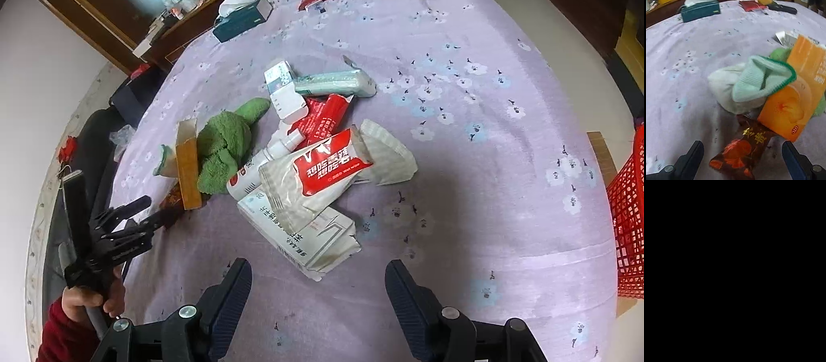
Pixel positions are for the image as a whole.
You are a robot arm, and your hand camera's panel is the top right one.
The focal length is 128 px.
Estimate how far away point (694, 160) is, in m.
0.089
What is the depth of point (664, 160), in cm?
13.1
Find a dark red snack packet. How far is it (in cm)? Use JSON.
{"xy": [744, 153], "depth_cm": 11.0}
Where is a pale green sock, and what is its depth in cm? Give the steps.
Location: (760, 79)
Endpoints: (731, 96), (783, 61)
Size in the image = √((783 - 731)² + (96 - 61)²) = 63 px
Actual size ≈ 5.3 cm
Distance from the camera = focal length × actual size / size in the image = 128 × 5.3 / 63 = 10.8 cm
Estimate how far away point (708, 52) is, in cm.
23.3
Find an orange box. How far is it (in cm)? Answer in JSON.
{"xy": [802, 86], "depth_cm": 10.7}
